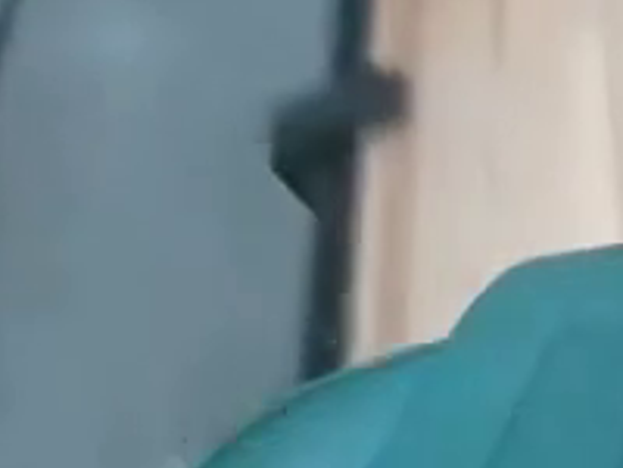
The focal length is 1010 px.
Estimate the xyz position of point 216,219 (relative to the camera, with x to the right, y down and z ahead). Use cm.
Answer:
(-3.6, -0.5, 43.3)

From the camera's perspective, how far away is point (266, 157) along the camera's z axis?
437 mm

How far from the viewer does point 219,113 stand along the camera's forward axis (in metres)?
0.472

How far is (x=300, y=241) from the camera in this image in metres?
0.397

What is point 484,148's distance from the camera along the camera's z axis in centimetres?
37.3

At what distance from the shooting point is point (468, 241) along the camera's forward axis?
352mm

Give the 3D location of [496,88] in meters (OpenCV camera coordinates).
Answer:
(0.070, -0.055, 0.385)

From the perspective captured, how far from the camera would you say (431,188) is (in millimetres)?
376

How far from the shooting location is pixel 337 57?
0.445 m

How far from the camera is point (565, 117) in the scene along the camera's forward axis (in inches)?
14.18

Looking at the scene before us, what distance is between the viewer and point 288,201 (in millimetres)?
413
